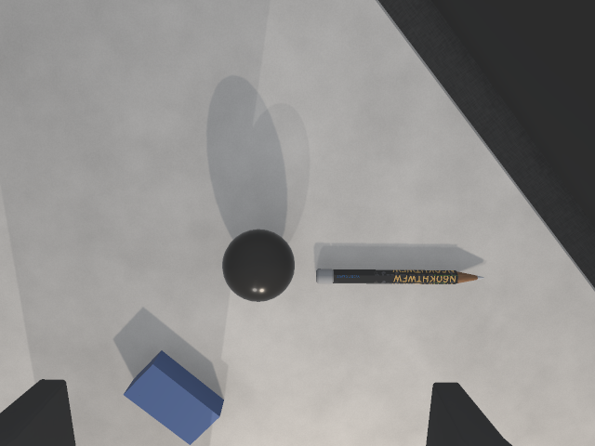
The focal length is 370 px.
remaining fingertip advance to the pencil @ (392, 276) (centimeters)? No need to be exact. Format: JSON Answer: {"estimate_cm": 15}
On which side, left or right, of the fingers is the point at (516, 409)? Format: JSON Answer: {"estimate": "right"}
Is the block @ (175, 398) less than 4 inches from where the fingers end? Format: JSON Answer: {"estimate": false}
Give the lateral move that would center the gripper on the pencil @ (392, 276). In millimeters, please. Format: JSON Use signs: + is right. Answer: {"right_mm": 73}
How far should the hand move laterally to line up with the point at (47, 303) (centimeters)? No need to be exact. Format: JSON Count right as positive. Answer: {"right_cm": -15}
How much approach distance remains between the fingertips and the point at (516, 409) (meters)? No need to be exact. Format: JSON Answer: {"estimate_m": 0.15}
